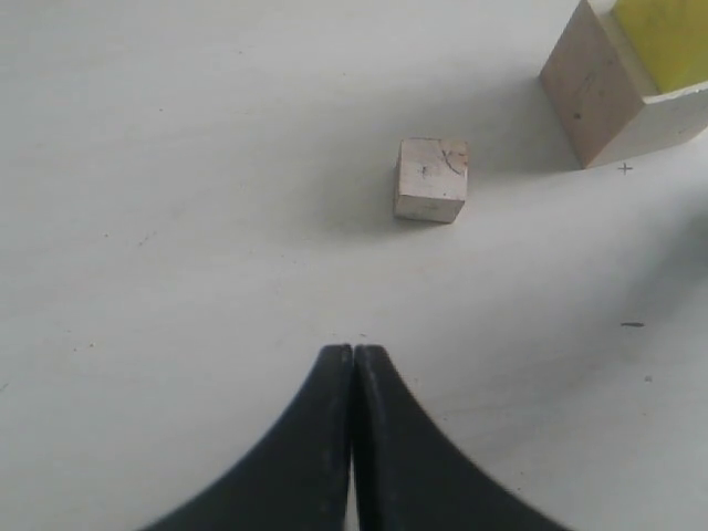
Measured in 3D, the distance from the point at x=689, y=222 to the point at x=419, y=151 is 186 millimetres.
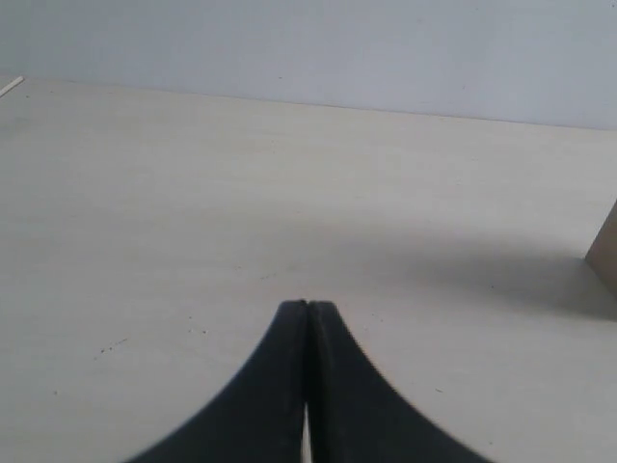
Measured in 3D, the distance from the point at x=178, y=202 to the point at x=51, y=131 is 200 millimetres.
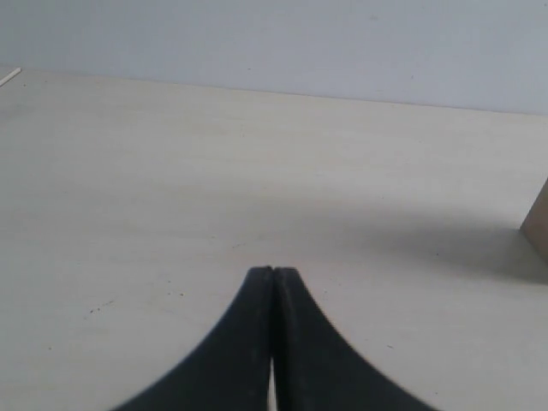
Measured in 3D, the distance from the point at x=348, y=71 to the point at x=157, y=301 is 459 millimetres.
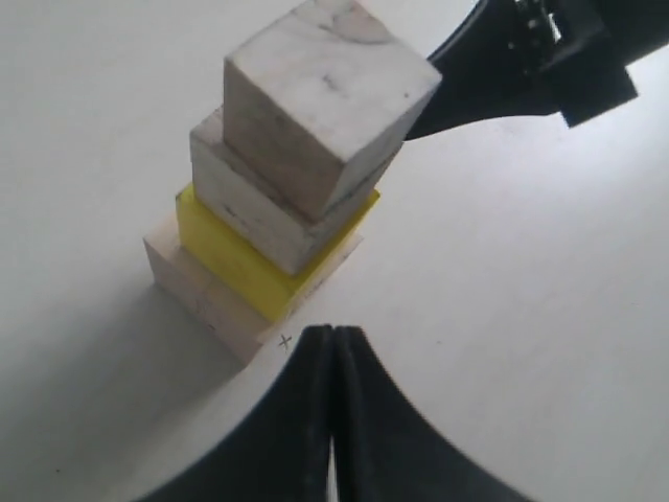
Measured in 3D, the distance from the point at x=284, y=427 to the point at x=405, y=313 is 284 millimetres.
